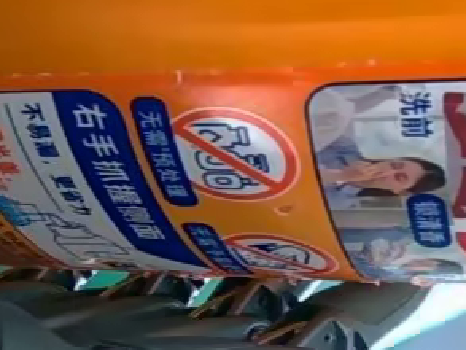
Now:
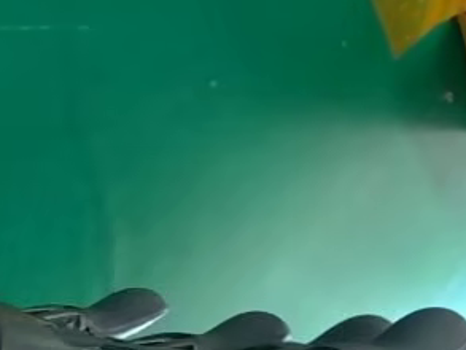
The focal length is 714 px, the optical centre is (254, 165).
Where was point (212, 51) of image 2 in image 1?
out of view
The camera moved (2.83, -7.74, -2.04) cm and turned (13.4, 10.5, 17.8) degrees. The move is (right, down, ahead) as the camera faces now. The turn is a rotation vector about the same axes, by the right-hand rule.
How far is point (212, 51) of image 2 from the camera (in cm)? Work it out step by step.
In image 1: out of view, so can't triangulate
Depth by eye: about 26.6 cm
